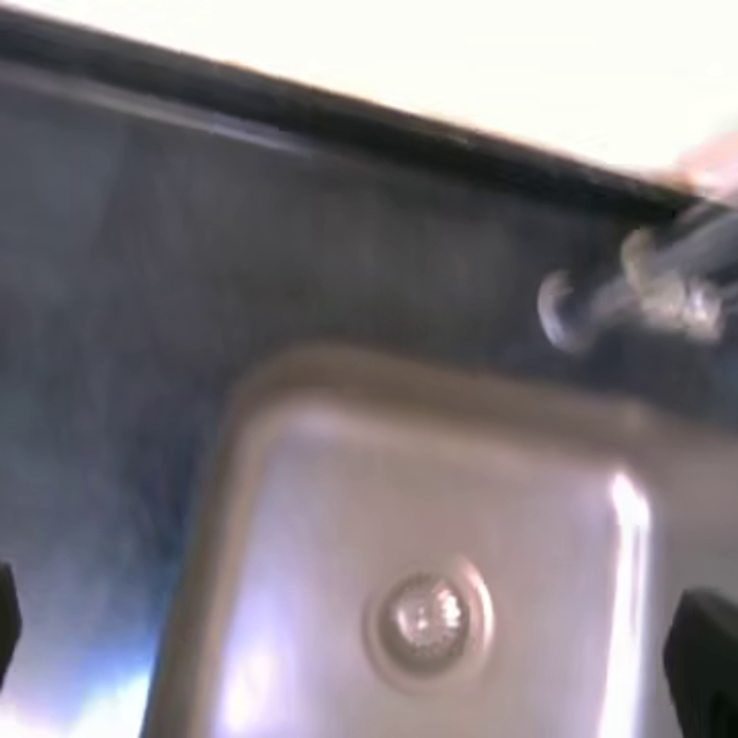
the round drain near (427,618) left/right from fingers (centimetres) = 4.9 to the right
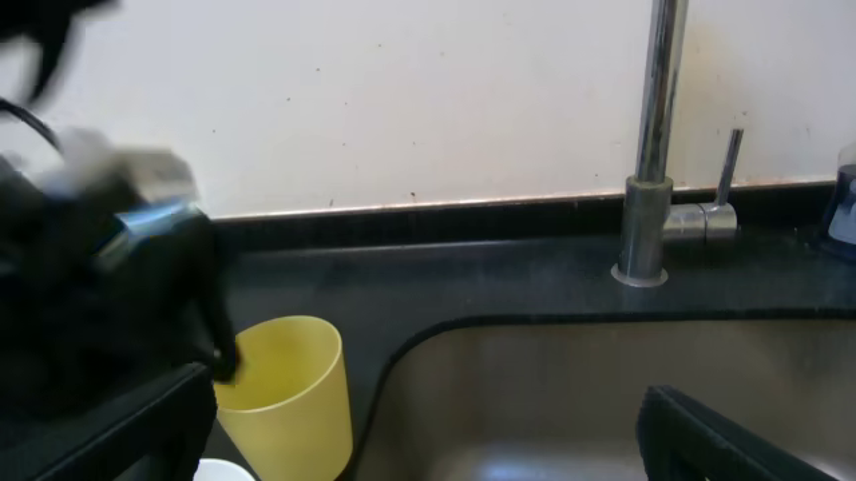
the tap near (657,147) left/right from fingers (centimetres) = 18.1 to the right
